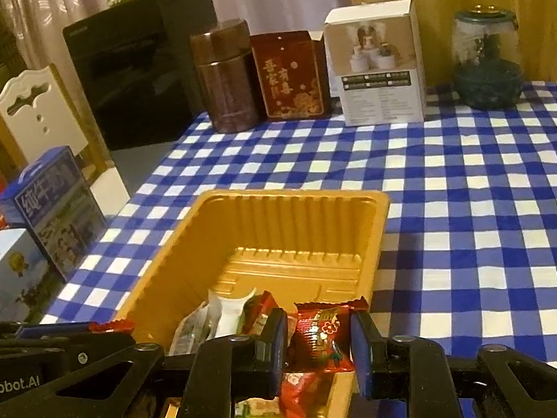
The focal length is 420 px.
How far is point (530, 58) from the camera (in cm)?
68.3
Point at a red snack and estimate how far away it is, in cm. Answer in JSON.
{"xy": [299, 386], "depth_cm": 29.9}
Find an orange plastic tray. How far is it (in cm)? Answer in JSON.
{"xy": [299, 245], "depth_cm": 46.4}
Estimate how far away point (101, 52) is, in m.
0.876
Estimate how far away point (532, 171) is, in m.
0.499
